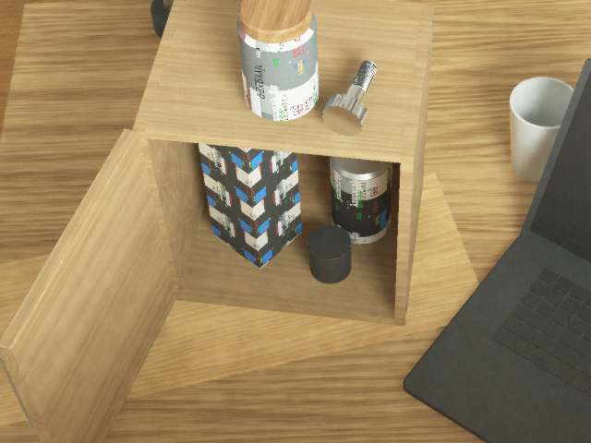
is the can at pixel x=361, y=197 behind the jar at pixel x=278, y=57 depth-wise
a: Yes b: No
Answer:
a: Yes
which one is more distant the spot at x=440, y=391 or the spot at x=34, y=299
a: the spot at x=440, y=391 b: the spot at x=34, y=299
Answer:
a: the spot at x=440, y=391
Distance, the can at pixel x=361, y=197 to the cup at pixel x=536, y=110, in metres? Round it.
Answer:
0.3 meters
Which is the closer of the two, the cylinder at pixel x=330, y=254 or the spot at x=281, y=71?
a: the spot at x=281, y=71 b: the cylinder at pixel x=330, y=254
Answer:
a: the spot at x=281, y=71
By what amount is the spot at x=388, y=187 deeper than the spot at x=115, y=191?
a: 0.1 meters b: 0.4 meters c: 0.6 meters d: 0.2 meters
Answer:
d: 0.2 meters
What distance separates the cup at pixel x=536, y=110 from the camera?
a: 3.8 meters b: 1.4 meters c: 2.3 meters d: 6.1 meters
Answer:
b: 1.4 meters
